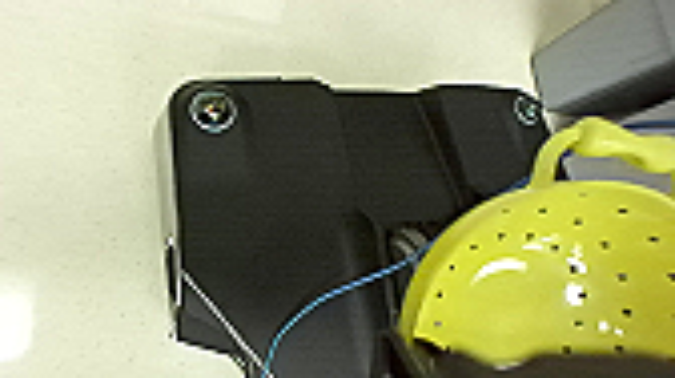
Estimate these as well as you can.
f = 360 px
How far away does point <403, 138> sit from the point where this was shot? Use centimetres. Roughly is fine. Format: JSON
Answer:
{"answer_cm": 59}
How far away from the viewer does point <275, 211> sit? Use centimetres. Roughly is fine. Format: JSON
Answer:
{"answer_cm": 44}
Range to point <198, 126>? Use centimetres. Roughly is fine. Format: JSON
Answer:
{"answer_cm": 45}
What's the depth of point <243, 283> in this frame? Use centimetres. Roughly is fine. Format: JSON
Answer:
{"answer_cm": 40}
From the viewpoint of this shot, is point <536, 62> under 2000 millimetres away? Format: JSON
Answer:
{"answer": true}
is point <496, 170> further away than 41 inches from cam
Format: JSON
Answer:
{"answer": false}
